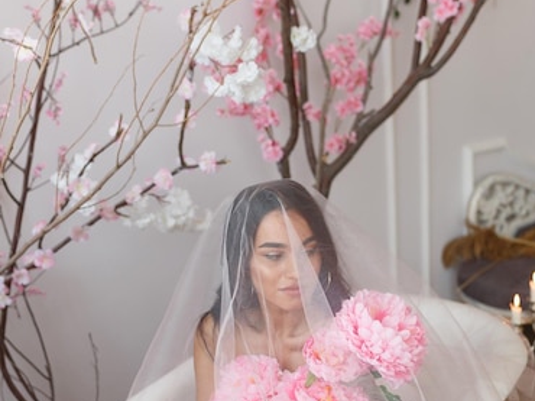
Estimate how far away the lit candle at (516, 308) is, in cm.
256.4
